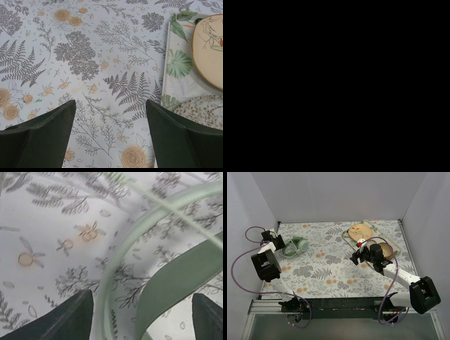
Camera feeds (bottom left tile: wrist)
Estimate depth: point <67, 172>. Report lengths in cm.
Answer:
18.8
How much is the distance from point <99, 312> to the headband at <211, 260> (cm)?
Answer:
8.7
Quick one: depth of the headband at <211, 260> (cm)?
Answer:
14.2
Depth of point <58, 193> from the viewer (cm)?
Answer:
18.9
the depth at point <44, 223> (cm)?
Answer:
19.1
